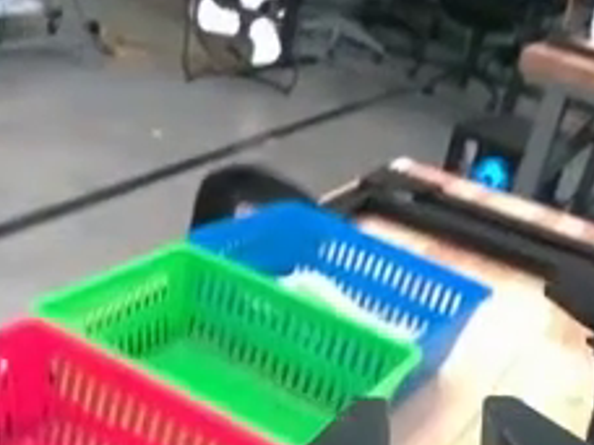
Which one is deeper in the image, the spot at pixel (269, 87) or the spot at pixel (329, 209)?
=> The more distant is the spot at pixel (269, 87).
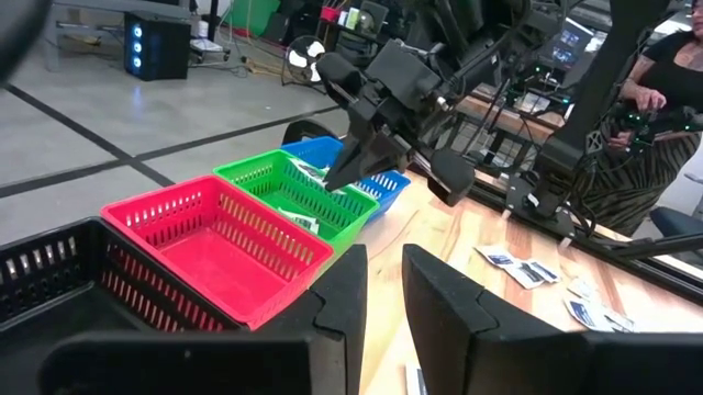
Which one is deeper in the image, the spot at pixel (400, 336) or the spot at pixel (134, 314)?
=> The more distant is the spot at pixel (400, 336).
